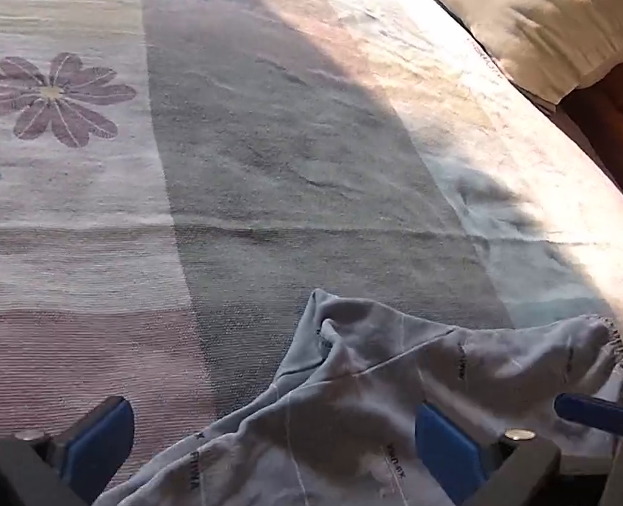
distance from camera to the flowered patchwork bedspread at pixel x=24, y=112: 30.0 centimetres
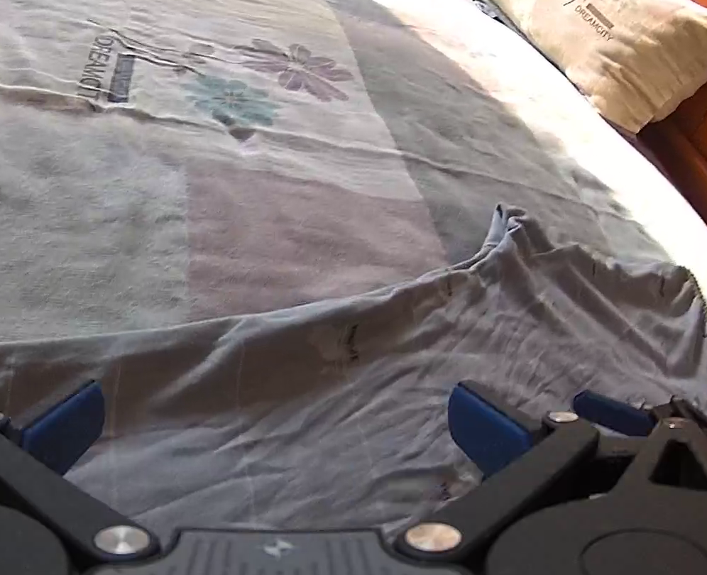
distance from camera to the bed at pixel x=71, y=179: 24.2 centimetres
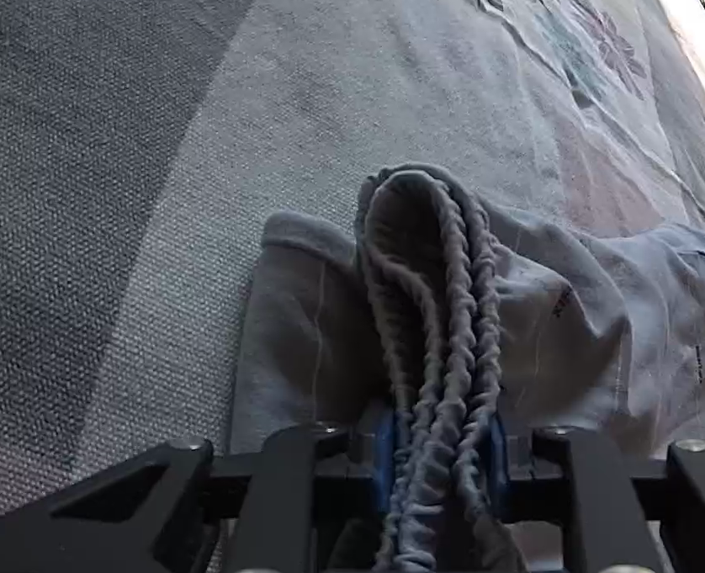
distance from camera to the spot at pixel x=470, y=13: 29.1 centimetres
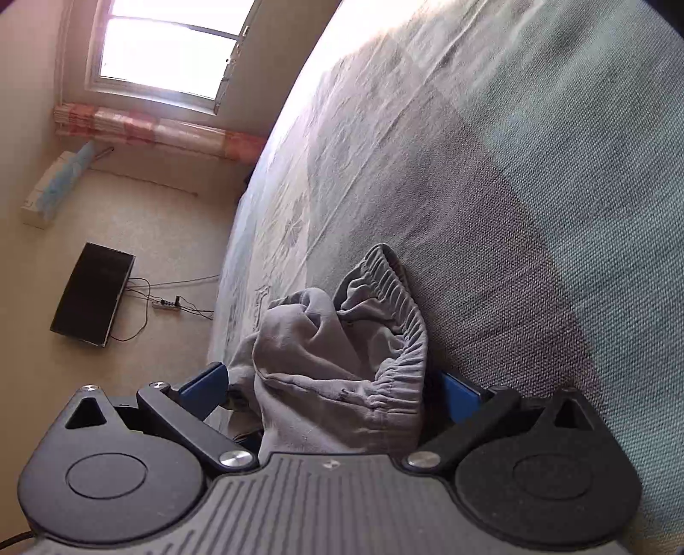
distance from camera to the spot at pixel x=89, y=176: 217.1 centimetres
